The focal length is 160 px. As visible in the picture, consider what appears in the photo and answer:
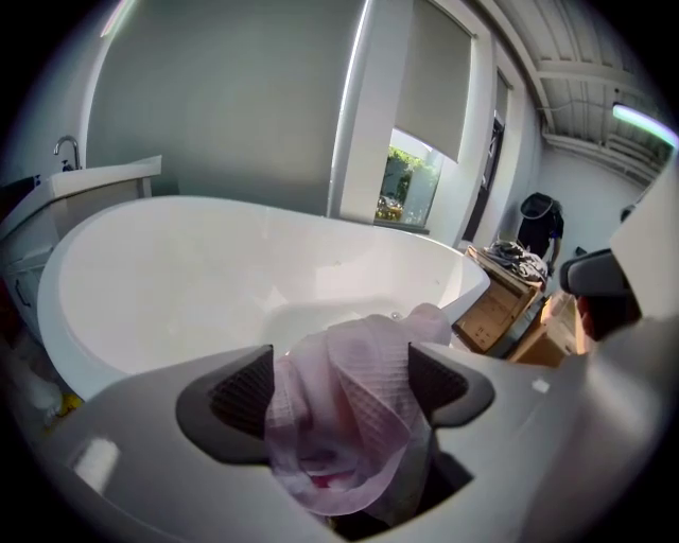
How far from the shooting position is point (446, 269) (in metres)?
0.74

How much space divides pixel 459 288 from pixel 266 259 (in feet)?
2.83

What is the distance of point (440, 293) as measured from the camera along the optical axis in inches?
29.51

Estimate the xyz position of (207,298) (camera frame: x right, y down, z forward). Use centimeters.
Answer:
(-44.0, 8.9, 42.1)

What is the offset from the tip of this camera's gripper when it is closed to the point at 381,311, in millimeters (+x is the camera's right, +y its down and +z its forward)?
(198, 166, 732)

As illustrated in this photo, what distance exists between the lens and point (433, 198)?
4.130 ft

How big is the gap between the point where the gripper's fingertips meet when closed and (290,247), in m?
0.60

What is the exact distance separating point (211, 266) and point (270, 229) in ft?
0.83

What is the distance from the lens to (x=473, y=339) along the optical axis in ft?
2.50

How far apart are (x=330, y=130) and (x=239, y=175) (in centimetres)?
48.4

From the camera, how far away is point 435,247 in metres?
0.79

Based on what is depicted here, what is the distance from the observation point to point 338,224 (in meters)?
0.70

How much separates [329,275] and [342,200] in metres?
0.36

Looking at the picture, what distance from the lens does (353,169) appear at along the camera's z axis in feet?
2.08

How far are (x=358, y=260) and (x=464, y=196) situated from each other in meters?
1.02

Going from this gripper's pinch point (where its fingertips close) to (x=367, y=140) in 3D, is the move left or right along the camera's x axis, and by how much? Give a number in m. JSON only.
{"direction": "right", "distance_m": 0.098}

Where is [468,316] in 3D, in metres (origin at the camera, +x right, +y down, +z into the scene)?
(0.756, 0.276, 0.804)

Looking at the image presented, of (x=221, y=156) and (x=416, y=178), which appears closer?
(x=221, y=156)

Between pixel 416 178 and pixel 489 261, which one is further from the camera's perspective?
pixel 416 178

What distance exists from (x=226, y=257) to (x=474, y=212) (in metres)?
2.35

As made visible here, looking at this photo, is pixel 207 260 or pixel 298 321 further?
pixel 298 321

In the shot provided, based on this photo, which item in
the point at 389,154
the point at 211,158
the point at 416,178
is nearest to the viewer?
the point at 211,158

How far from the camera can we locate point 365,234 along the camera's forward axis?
2.512 feet

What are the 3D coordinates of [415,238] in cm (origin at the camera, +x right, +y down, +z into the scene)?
(39.9, -18.4, 83.4)

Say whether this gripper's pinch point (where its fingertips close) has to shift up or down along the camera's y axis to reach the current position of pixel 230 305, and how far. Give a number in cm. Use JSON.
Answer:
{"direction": "down", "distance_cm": 7.3}

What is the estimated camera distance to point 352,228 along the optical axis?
0.73 meters

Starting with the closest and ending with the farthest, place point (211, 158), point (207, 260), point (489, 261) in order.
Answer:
point (207, 260)
point (211, 158)
point (489, 261)
